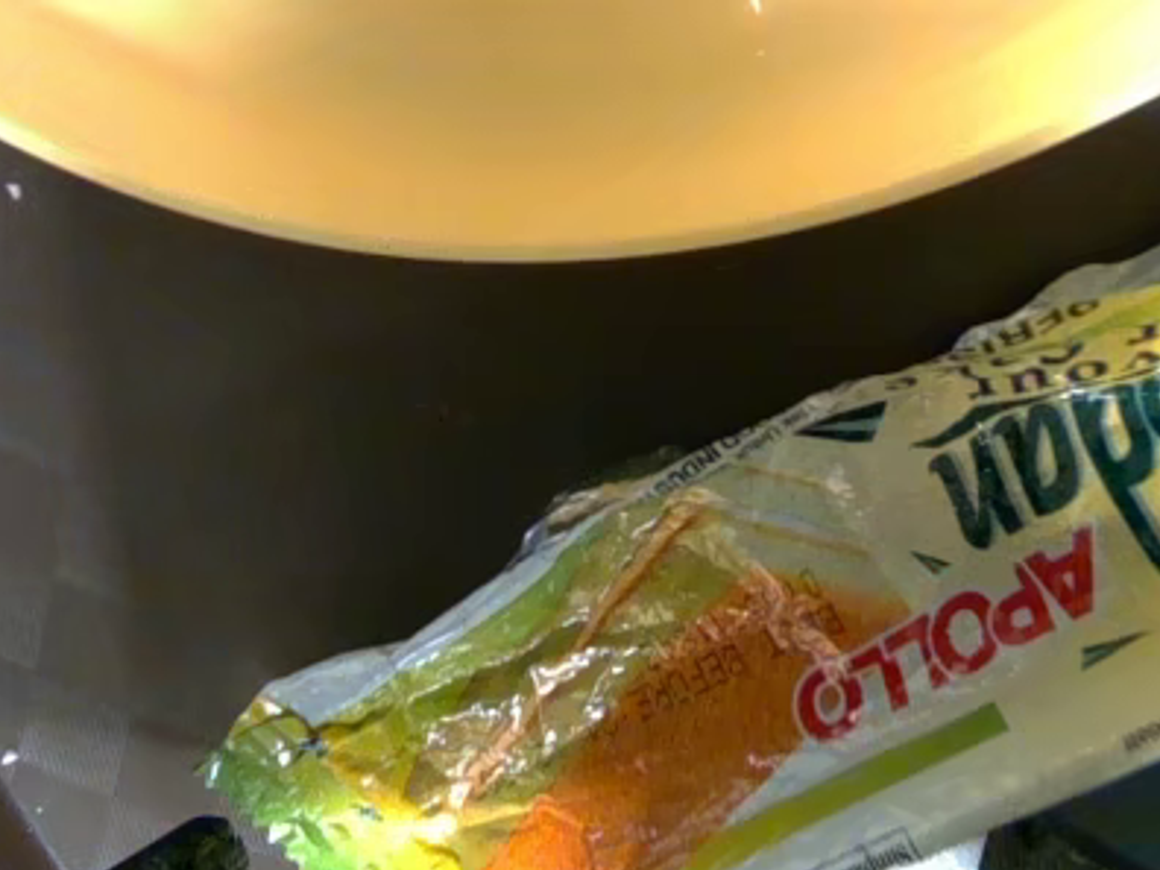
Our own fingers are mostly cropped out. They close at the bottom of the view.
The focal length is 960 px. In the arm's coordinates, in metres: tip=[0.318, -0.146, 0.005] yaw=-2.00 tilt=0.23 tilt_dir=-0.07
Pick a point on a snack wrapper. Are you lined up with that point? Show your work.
Snack wrapper: at (1088, 537)
Where the gripper would land: (601, 866)
Error right in the picture ≈ 0.041 m
Error up in the picture ≈ 0.036 m
Picture right, in the arm's axes = (cos(yaw), sin(yaw)) = (cos(-2.00), sin(-2.00)) = (-0.416, -0.909)
Picture up, in the arm's axes = (-sin(yaw), cos(yaw)) = (0.909, -0.416)
Move = error right * picture right + error up * picture up = 0.041 * (-0.416, -0.909) + 0.036 * (0.909, -0.416) = (0.016, -0.052) m
Goal = tip + move = (0.318, -0.146) + (0.016, -0.052) = (0.334, -0.198) m
Length of the move = sqrt(0.016^2 + (-0.052)^2) = 0.054 m
Lined up (within 0.02 m)? 0.054 >= 0.02, so no
